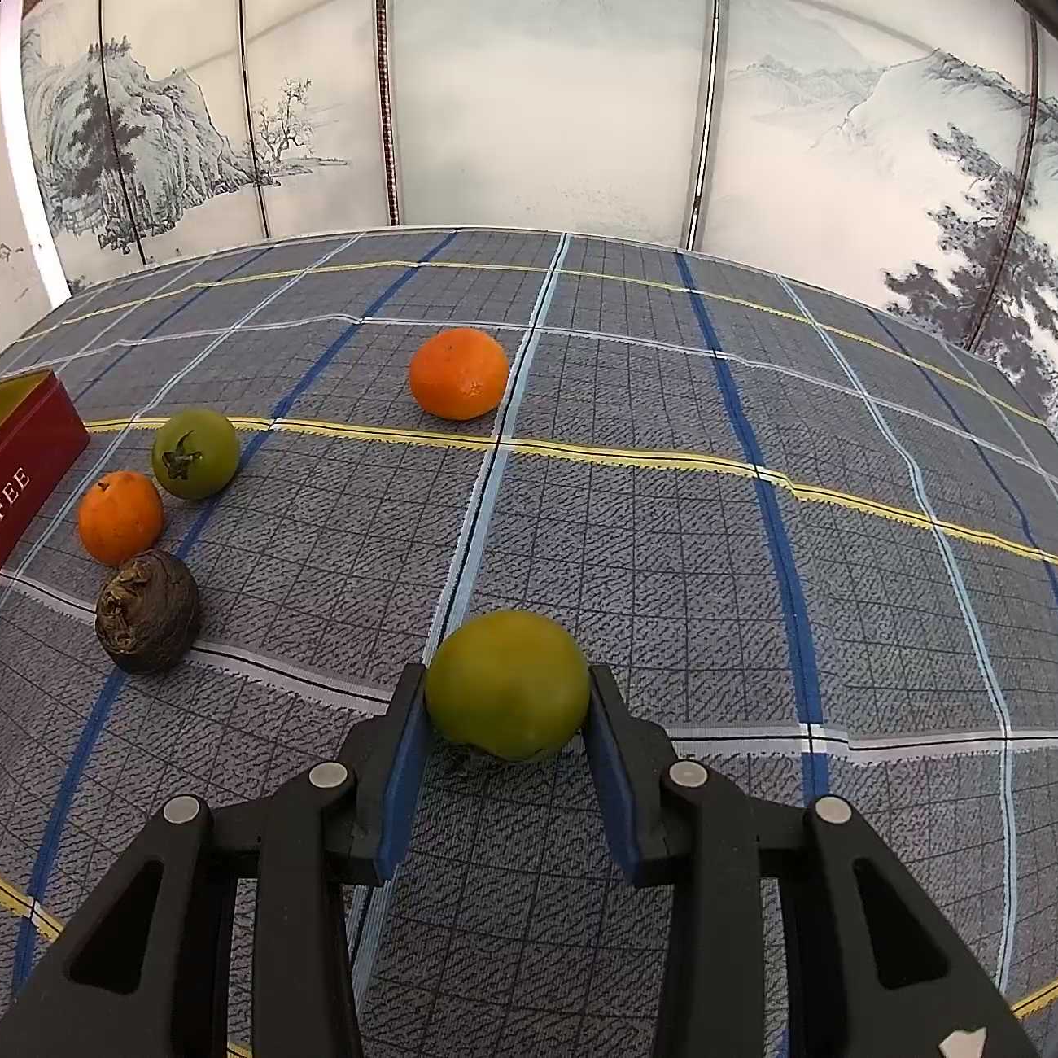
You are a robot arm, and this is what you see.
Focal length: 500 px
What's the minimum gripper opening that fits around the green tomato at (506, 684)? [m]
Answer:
Approximately 0.035 m.
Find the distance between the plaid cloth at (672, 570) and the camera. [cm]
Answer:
The depth is 15.3 cm.
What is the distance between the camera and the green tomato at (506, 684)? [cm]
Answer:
The camera is 9.8 cm from the green tomato at (506, 684).
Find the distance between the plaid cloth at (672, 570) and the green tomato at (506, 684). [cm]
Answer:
The distance is about 7.9 cm.
